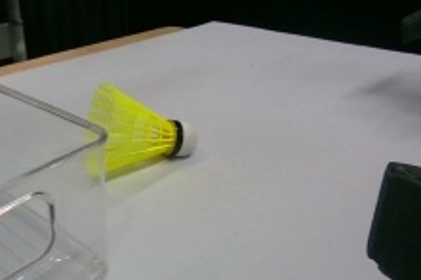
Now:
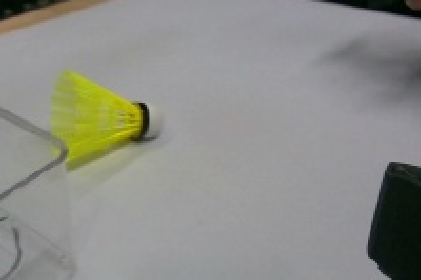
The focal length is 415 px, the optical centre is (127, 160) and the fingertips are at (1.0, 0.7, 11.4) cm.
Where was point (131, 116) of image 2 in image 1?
[165, 131]
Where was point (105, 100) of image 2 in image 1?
[141, 113]
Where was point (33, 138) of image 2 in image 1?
[72, 127]
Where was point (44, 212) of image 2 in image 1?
[77, 216]
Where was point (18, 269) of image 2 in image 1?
[45, 266]
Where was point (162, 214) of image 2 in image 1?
[196, 225]
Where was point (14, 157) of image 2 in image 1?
[50, 153]
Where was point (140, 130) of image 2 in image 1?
[173, 147]
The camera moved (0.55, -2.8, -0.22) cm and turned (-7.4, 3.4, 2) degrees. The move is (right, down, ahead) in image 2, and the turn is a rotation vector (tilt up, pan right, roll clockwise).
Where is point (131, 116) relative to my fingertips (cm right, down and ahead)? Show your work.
Same point in image 1: (165, 131)
Lens distortion: small
Corrected for the turn = (165, 131) rotated by (7.4, -3.4, -2) degrees = (139, 76)
Shift in y = 76 − 116 = -40 px
Pixels from centre = 76 − 160 = -84 px
Depth = (focal length × move down − pixels from centre × move ahead) / shift = (415 × (-2.8) − (-84) × (-0.22)) / (-40) = (-1162 − 18.48) / (-40) = -1180.48 / (-40) = 29.5 cm
Right of the camera = (x − centre x) × depth / focal length = (131 − 127) × 29.5 / 415 = 0.3 cm
Down from the camera = (y − centre y) × depth / focal length = (116 − 160) × 29.5 / 415 = -3.1 cm
From the fingertips = (right, down, depth) − fingertips = (0.3, -3.1, 29.5) − (1.0, 0.7, 11.4) = (-0.7, -3.8, 18.1) cm
Would the fingertips close on that exact spot? no
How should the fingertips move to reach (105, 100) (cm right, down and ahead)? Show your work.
Same point in image 1: (141, 113)
Lens distortion: small
Corrected for the turn = (141, 113) rotated by (7.4, -3.4, -2) degrees = (114, 58)
Shift in y = 58 − 100 = -42 px
Pixels from centre = 58 − 160 = -102 px
Depth = (focal length × move down − pixels from centre × move ahead) / shift = (415 × (-2.8) − (-102) × (-0.22)) / (-42) = (-1162 − 22.44) / (-42) = -1184.44 / (-42) = 28.2 cm
Right of the camera = (x − centre x) × depth / focal length = (105 − 127) × 28.2 / 415 = -1.5 cm
Down from the camera = (y − centre y) × depth / focal length = (100 − 160) × 28.2 / 415 = -4.1 cm
From the fingertips = (right, down, depth) − fingertips = (-1.5, -4.1, 28.2) − (1.0, 0.7, 11.4) = (-2.5, -4.8, 16.8) cm
Would the fingertips close on that exact spot? no
